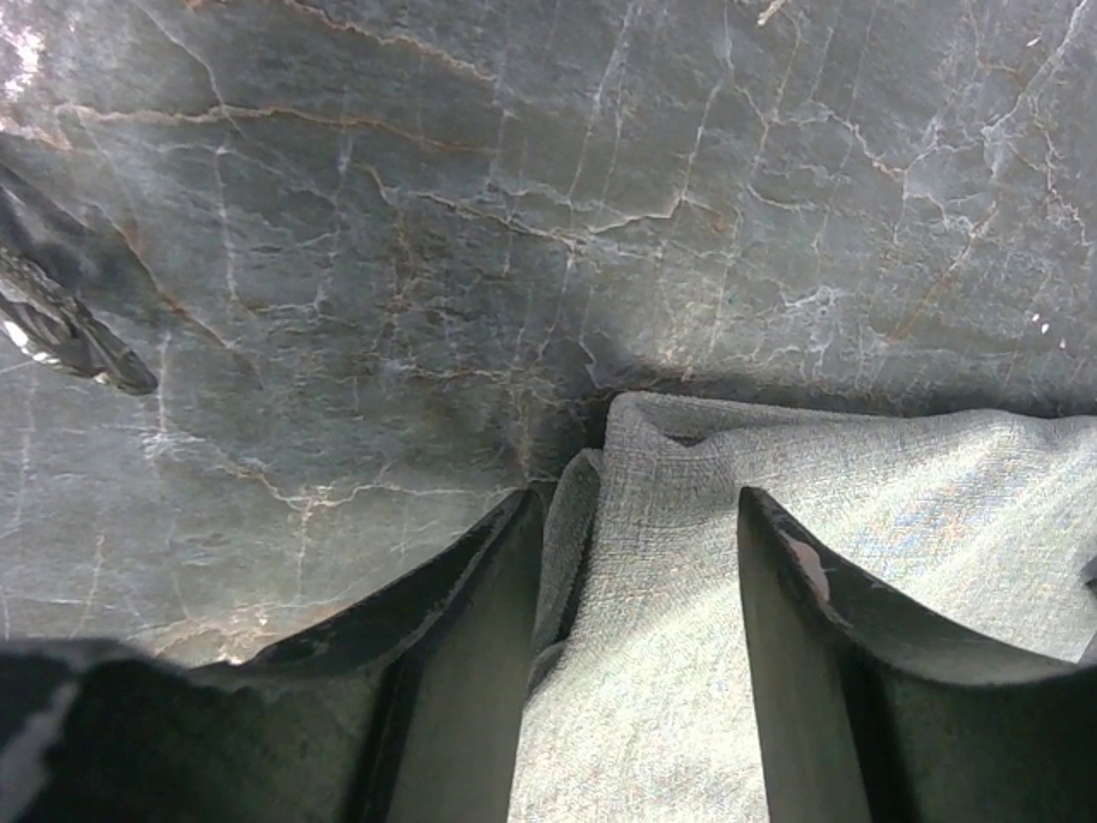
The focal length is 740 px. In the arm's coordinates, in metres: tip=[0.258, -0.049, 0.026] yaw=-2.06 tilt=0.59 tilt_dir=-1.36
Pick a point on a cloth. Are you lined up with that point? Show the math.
Cloth: at (974, 504)
Going straight down, the gripper lands at: (620, 488)
Gap right in the image: about 0.111 m
Gap up in the image: about -0.040 m
Image right, in the arm's axes = (cos(yaw), sin(yaw)) = (cos(-2.06), sin(-2.06)) = (-0.470, -0.883)
Image up, in the arm's axes = (-sin(yaw), cos(yaw)) = (0.883, -0.470)
Move = gap right * image right + gap up * image up = 0.111 * (-0.470, -0.883) + (-0.040) * (0.883, -0.470) = (-0.087, -0.079) m
Target = tip + move = (0.258, -0.049) + (-0.087, -0.079) = (0.171, -0.128) m
Distance to move = sqrt((-0.087)^2 + (-0.079)^2) = 0.118 m
Lined up (within 0.02 m)? 0.118 >= 0.02, so no
